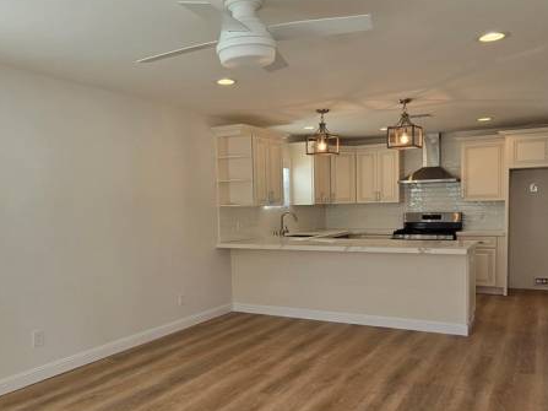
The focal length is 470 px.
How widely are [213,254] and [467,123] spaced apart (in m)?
3.88

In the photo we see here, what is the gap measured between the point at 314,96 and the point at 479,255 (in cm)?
383

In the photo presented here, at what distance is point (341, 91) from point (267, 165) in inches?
68.6

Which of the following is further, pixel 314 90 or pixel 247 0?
pixel 314 90

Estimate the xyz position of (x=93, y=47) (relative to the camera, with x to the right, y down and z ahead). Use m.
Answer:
(-1.19, -1.03, 3.09)

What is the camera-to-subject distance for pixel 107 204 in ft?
13.8

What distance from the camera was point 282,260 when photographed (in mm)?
5781

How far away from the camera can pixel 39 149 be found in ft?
11.9

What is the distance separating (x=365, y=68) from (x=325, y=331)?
106 inches

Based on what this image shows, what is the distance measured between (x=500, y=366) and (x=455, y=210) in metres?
3.85

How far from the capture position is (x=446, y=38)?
3255 mm

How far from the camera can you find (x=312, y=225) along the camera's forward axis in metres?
8.19

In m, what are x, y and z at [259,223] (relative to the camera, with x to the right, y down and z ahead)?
(-0.23, 0.27, 6.60)

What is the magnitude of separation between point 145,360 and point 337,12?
125 inches

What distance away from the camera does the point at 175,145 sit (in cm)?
510

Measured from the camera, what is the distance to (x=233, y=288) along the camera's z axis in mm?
6069

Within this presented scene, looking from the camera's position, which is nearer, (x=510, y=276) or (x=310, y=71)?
(x=310, y=71)

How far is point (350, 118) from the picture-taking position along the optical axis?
605 cm

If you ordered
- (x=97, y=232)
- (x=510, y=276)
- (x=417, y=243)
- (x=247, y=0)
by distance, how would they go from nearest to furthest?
(x=247, y=0) < (x=97, y=232) < (x=417, y=243) < (x=510, y=276)

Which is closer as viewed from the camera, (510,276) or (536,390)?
(536,390)

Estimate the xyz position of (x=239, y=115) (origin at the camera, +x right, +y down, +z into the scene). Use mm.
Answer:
(-431, -1057, 5725)

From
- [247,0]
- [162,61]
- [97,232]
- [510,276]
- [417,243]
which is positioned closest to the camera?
[247,0]

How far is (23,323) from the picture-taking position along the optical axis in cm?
346
